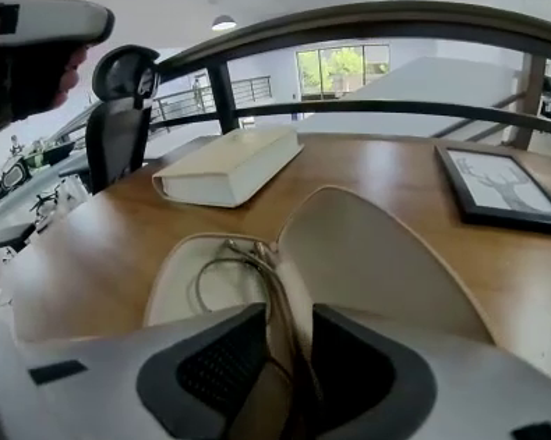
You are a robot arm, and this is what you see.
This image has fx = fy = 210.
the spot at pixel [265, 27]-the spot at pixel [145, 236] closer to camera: spot at pixel [145, 236]
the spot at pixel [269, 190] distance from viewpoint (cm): 28.7
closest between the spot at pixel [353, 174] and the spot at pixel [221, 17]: spot at pixel [353, 174]
